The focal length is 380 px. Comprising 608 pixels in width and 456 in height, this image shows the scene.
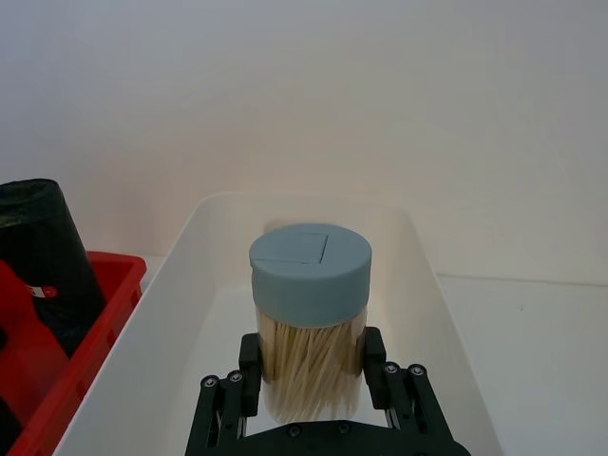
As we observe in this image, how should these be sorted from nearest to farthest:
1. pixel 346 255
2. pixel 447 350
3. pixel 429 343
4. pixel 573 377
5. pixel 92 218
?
pixel 346 255, pixel 447 350, pixel 429 343, pixel 573 377, pixel 92 218

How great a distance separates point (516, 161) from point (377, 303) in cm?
19.7

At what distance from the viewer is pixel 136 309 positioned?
0.225m

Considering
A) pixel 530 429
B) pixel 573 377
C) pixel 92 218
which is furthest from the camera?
pixel 92 218

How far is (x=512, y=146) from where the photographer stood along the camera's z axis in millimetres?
358

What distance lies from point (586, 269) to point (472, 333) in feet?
0.564

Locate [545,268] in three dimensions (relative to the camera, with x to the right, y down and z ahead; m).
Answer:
(0.282, 0.046, 0.430)

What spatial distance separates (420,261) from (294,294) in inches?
7.63

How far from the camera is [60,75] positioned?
0.348 metres

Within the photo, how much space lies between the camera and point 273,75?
1.108ft

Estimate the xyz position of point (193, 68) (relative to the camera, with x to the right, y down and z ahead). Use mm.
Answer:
(-100, -145, 339)

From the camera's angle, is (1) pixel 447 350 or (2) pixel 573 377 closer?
(1) pixel 447 350

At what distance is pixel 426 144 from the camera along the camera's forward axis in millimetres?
363

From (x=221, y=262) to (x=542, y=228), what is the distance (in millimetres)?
346

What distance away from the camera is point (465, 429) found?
0.644 ft

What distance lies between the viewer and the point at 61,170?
1.326 ft

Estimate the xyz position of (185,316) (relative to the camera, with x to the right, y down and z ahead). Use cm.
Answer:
(-9.7, 7.3, 30.8)

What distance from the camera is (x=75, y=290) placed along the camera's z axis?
282 mm

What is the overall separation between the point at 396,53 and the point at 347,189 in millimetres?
137

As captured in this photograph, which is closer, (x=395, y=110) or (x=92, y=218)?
(x=395, y=110)

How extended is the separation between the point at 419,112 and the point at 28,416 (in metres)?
0.410

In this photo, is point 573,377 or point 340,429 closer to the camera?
point 340,429

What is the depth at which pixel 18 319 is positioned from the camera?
0.360 meters
